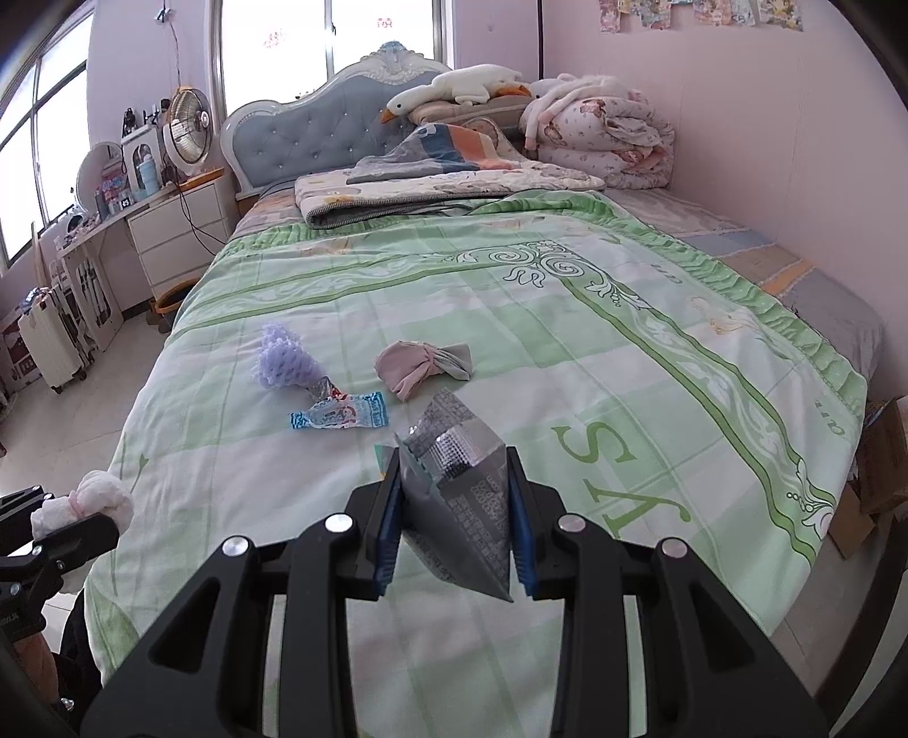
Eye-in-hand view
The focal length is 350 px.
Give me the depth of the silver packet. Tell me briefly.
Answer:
About 3.7 inches.
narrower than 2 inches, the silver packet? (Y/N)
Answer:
Y.
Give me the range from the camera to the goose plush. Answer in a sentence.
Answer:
The goose plush sits about 51.6 inches away.
